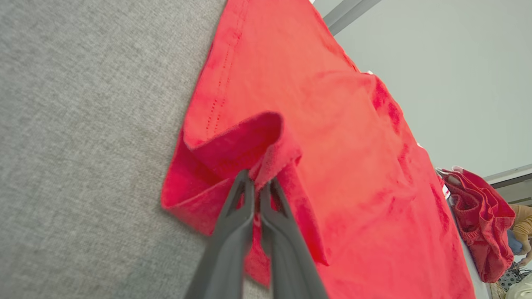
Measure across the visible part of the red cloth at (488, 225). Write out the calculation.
Physical size ≈ 17.2 cm
Opposite edges: (471, 172), (503, 273)
Size in the image = √((503 − 471)² + (273 − 172)²) = 106 px
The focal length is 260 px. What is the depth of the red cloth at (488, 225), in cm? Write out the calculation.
Depth = focal length × physical size ÷ size in the image = 260 × 17.2 ÷ 106 = 42.2 cm
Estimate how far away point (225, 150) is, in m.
0.116
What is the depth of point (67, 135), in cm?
9.2
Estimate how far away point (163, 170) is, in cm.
11.2
